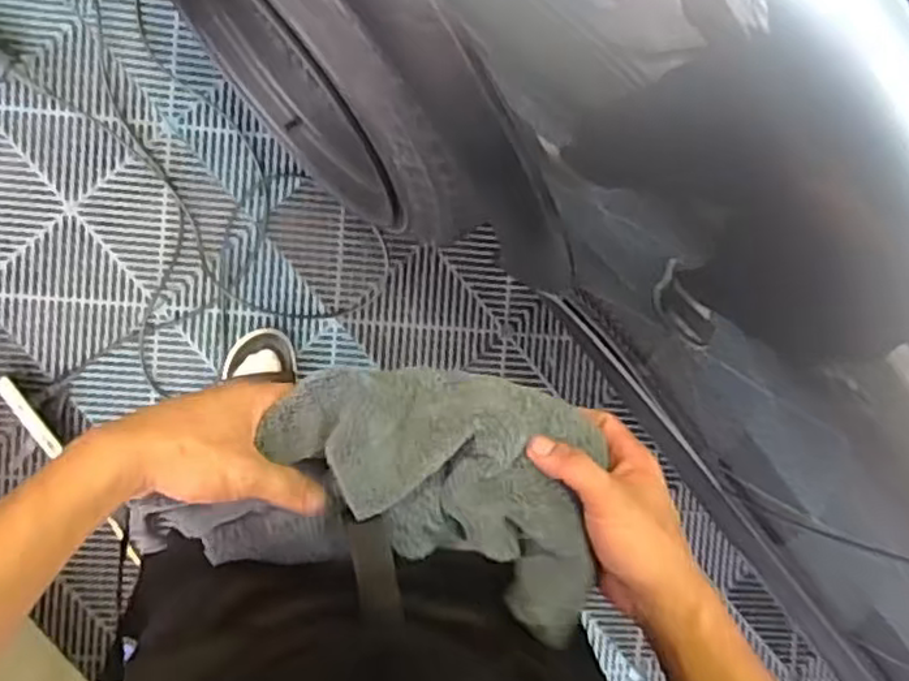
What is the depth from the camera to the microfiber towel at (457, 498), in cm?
51.4
